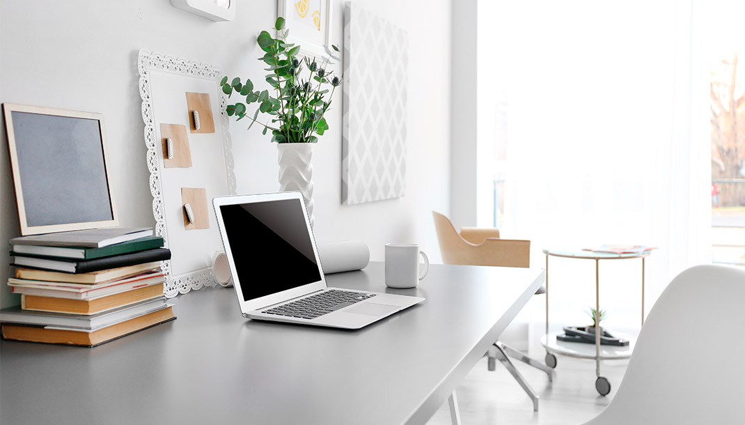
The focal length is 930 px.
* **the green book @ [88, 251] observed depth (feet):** 5
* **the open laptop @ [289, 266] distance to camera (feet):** 6
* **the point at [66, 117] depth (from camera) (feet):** 5
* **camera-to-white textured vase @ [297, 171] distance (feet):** 7
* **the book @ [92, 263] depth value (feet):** 5
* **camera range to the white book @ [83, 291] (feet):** 5
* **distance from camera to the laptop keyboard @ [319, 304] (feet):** 6
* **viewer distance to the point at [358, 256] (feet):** 7
